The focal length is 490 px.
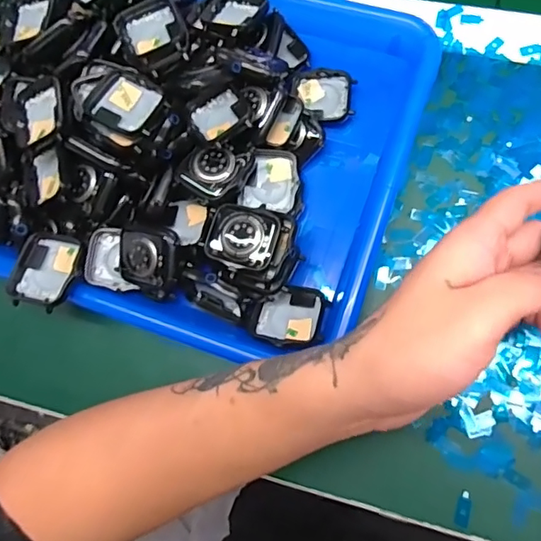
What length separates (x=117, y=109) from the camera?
1.040 ft

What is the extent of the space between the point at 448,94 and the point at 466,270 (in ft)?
0.574

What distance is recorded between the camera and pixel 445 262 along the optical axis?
0.200 m

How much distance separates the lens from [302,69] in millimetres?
338

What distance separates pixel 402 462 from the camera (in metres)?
0.288

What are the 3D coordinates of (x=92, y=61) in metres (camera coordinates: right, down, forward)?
(-0.112, -0.138, 0.328)

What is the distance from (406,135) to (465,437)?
18.6 cm

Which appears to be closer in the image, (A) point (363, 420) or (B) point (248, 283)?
(A) point (363, 420)

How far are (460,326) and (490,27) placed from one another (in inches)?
9.83

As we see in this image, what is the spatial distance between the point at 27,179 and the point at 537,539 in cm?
37.7

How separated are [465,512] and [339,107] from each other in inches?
10.33

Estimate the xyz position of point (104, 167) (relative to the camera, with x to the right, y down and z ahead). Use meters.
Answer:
(-0.100, -0.068, 0.324)

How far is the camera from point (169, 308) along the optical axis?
33.6 cm

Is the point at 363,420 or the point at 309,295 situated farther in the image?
the point at 309,295

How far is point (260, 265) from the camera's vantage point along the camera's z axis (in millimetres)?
295

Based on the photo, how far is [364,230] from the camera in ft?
0.996

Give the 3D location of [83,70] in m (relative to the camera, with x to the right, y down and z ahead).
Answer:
(-0.116, -0.131, 0.326)

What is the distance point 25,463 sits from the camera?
29.4 centimetres

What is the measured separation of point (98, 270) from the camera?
33.4cm

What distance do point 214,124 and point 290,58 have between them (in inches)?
3.33
